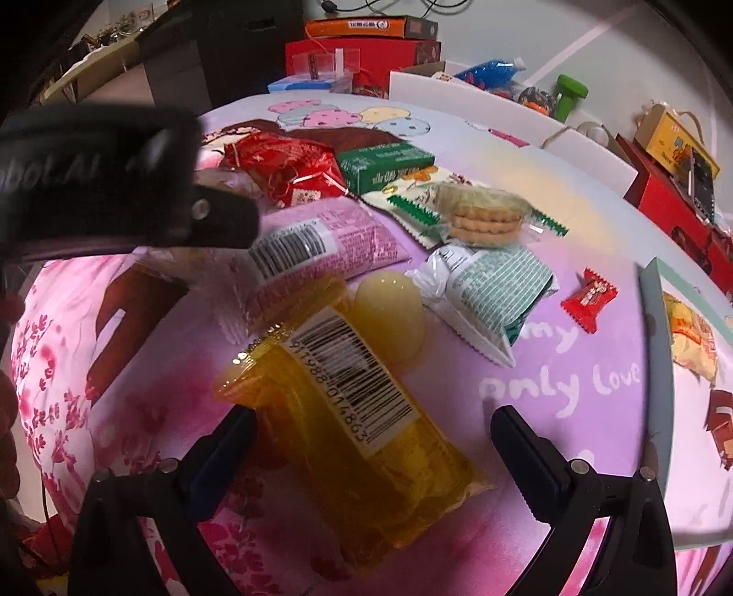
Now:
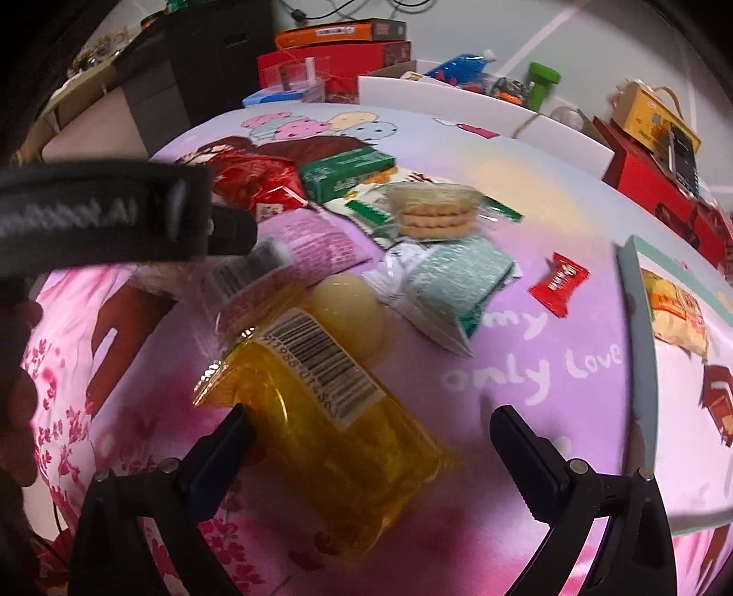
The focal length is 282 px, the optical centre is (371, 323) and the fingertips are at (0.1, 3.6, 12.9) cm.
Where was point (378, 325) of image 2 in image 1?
[420, 327]
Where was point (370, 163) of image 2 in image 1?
[411, 159]
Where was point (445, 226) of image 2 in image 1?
[495, 232]
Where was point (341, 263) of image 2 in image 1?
[382, 259]
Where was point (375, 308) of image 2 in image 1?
[419, 309]
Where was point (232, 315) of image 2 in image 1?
[267, 299]
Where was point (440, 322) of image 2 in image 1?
[485, 330]
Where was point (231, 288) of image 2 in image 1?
[269, 269]
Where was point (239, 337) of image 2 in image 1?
[269, 329]
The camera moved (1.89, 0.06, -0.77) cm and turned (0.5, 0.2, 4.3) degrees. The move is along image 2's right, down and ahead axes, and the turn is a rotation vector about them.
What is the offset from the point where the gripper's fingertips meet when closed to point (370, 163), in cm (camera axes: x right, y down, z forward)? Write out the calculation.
In image 1: (411, 159)
Lens distortion: too large to triangulate
Depth ≈ 18.2 cm
Right of the camera ≈ 0.0 cm
Down from the camera ≈ -11.6 cm
Offset = (right, down, depth) - fingertips = (0.0, -11.6, 18.2) - (0.1, 3.6, 12.9) = (-0.1, -15.2, 5.3) cm
If I closed now, would that point be between the fingertips? no
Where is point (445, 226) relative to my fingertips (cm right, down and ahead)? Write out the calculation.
In image 1: (495, 232)
Lens distortion: too large to triangulate
Depth ≈ 13.0 cm
Right of the camera ≈ 3.7 cm
Down from the camera ≈ -4.8 cm
Offset = (right, down, depth) - fingertips = (3.7, -4.8, 13.0) - (0.1, 3.6, 12.9) = (3.6, -8.4, 0.1) cm
If I closed now, would that point be between the fingertips? no
